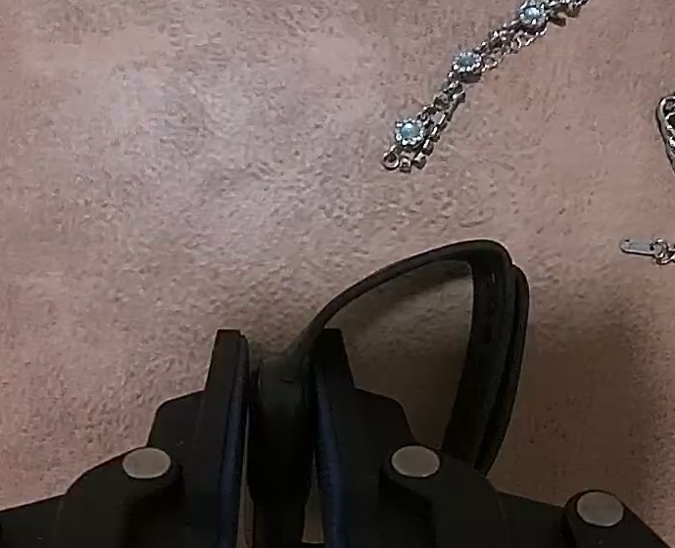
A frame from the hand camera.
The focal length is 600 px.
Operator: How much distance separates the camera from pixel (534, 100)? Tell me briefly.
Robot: Estimated at 136 mm.
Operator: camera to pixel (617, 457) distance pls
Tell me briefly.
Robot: It's roughly 135 mm from the lens.
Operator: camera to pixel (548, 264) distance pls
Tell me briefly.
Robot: I'd say 136 mm.
